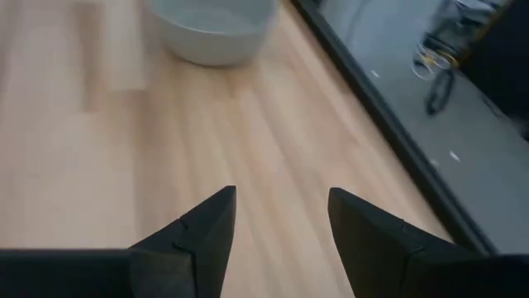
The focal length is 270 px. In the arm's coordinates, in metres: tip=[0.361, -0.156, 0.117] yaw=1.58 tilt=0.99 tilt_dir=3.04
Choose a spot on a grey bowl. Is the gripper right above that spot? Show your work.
Grey bowl: pixel (226, 34)
Spot straight below the gripper: (247, 269)
Offset right in the picture ≈ -0.039 m
Offset up in the picture ≈ 0.222 m
Picture right, in the arm's axes = (cos(yaw), sin(yaw)) = (cos(1.58), sin(1.58)) = (-0.009, 1.000)
Picture up, in the arm's axes = (-sin(yaw), cos(yaw)) = (-1.000, -0.009)
Move = offset right · picture right + offset up · picture up = -0.039 · (-0.009, 1.000) + 0.222 · (-1.000, -0.009) = (-0.222, -0.041) m
Target = tip + move = (0.361, -0.156) + (-0.222, -0.041) = (0.139, -0.197) m
Distance to move = √((-0.222)² + (-0.041)²) = 0.226 m
Lined up (within 0.02 m)? 0.226 ≥ 0.02, so no
